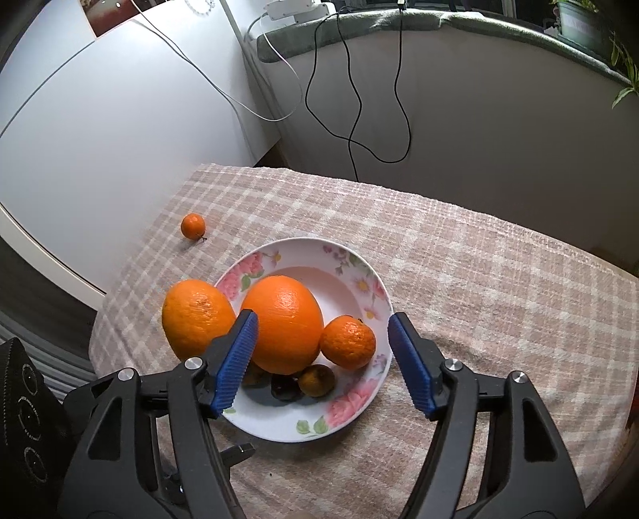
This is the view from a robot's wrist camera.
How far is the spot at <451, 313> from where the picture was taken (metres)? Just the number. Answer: 0.187
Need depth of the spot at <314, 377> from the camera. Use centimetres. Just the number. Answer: 16.3
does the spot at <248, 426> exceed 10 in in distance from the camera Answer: No
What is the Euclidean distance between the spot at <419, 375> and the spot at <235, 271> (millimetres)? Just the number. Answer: 203
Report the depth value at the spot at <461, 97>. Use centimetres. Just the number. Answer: 33.0
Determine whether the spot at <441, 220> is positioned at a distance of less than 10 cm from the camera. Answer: No
